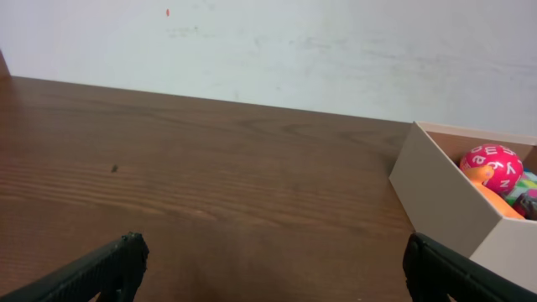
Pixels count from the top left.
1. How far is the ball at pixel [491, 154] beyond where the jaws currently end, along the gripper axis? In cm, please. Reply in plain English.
Projected onto the approach axis, the distance from the fingertips to the ball at pixel [491, 154] comes to 22.4 cm.
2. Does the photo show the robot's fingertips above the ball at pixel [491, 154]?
No.
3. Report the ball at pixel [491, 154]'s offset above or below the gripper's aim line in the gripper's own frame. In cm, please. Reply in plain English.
The up/down move of the end effector in its own frame that lines it up with the ball at pixel [491, 154] is 7.6 cm down.
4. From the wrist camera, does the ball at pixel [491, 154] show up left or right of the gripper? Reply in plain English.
To center on the ball at pixel [491, 154], the arm must translate right.
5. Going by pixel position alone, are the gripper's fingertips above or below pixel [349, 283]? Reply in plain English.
In the picture, the gripper's fingertips are above pixel [349, 283].
